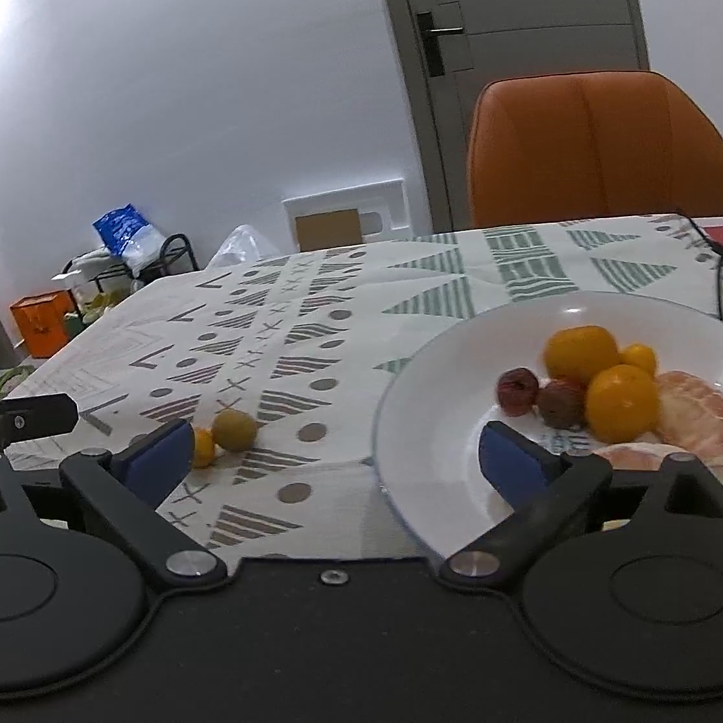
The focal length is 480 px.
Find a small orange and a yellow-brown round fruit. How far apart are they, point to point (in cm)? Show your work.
Small orange: pixel (621, 402), depth ≈ 19.3 cm
Yellow-brown round fruit: pixel (232, 426), depth ≈ 27.4 cm
Difference across the image ≈ 19.4 cm
Depth difference = 27.4 − 19.3 = 8.1 cm
Distance = √(difference across the image² + depth difference²) = √(19.4² + 8.1²) = 21.0 cm
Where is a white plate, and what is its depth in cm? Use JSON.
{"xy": [434, 408], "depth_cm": 23.9}
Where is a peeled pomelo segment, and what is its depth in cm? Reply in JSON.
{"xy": [696, 417], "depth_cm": 17.6}
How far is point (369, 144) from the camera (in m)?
1.650
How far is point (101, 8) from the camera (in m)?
1.563
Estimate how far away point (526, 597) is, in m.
0.048
